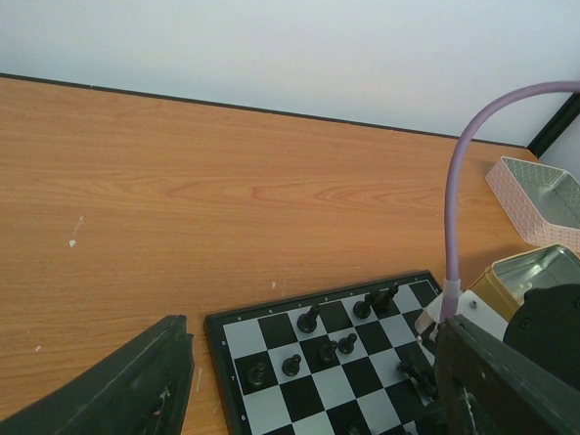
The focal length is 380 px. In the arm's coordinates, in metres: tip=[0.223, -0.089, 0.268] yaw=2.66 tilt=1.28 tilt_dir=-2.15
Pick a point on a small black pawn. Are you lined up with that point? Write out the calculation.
Small black pawn: pixel (346, 344)
Going straight down, the gripper lands: below the picture
Gap right in the picture ≈ 0.108 m
Gap up in the picture ≈ 0.132 m
Picture right, in the arm's axes = (cos(yaw), sin(yaw)) = (cos(2.66), sin(2.66)) = (-0.886, 0.463)
Picture up, in the arm's axes = (-sin(yaw), cos(yaw)) = (-0.463, -0.886)
Move = gap right × picture right + gap up × picture up = 0.108 × (-0.886, 0.463) + 0.132 × (-0.463, -0.886) = (-0.157, -0.067) m
Goal = tip + move = (0.223, -0.089) + (-0.157, -0.067) = (0.066, -0.156) m
Distance to move = √((-0.157)² + (-0.067)²) = 0.171 m
Lined up (within 0.02 m)? 0.171 ≥ 0.02, so no
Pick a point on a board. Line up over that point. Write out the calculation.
Board: pixel (362, 393)
Going straight down, the gripper lands: below the picture
Gap right in the picture ≈ 0.123 m
Gap up in the picture ≈ 0.091 m
Picture right, in the arm's axes = (cos(yaw), sin(yaw)) = (cos(2.66), sin(2.66)) = (-0.886, 0.463)
Picture up, in the arm's axes = (-sin(yaw), cos(yaw)) = (-0.463, -0.886)
Move = gap right × picture right + gap up × picture up = 0.123 × (-0.886, 0.463) + 0.091 × (-0.463, -0.886) = (-0.151, -0.024) m
Goal = tip + move = (0.223, -0.089) + (-0.151, -0.024) = (0.072, -0.113) m
Distance to move = √((-0.151)² + (-0.024)²) = 0.153 m
Already lined up (within 0.02 m)? 0.153 ≥ 0.02, so no
